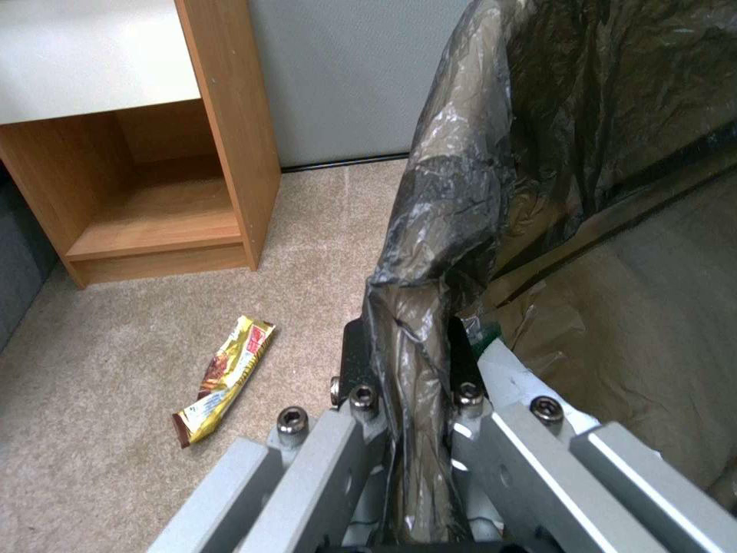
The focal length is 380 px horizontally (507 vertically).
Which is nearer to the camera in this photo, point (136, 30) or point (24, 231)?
point (136, 30)

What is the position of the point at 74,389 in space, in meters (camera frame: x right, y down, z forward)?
(-0.434, 0.122, 0.551)

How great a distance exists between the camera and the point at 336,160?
849 millimetres

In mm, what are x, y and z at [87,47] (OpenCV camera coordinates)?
(-369, -229, 492)

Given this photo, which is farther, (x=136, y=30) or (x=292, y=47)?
(x=292, y=47)

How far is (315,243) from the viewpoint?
0.697 m

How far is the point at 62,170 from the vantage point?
66.2cm

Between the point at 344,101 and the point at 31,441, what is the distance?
2.170 feet

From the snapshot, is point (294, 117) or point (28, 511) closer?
point (28, 511)

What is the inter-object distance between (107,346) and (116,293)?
103 millimetres

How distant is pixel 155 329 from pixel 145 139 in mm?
388

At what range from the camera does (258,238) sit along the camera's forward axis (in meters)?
0.692

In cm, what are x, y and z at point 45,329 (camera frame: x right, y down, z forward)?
(-54.9, 6.4, 63.6)

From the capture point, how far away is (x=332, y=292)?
2.057 ft

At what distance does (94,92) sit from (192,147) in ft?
1.030

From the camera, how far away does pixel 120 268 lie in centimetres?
69.0

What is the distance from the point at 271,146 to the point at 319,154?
0.356 feet

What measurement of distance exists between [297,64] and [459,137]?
2.274 ft

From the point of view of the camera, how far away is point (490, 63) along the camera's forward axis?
0.131 m

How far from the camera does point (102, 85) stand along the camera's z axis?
1.703ft

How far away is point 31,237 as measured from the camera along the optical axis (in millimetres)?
683
